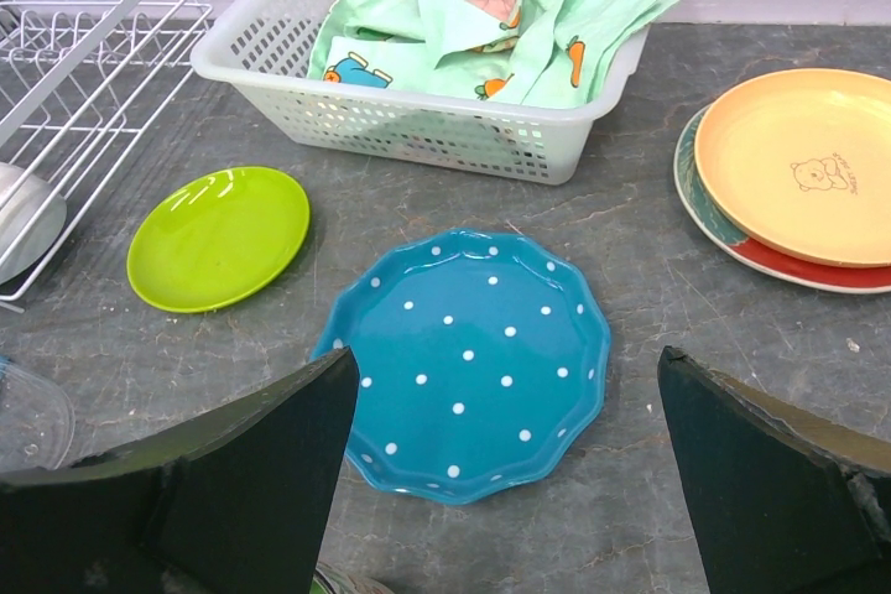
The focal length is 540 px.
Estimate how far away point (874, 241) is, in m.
0.372
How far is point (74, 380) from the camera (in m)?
0.394
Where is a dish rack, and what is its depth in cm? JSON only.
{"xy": [83, 55], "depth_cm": 43.4}
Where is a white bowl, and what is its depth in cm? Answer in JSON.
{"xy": [27, 198], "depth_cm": 42.1}
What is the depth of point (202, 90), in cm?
57.8
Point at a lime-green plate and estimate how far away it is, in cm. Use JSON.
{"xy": [218, 240], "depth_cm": 44.7}
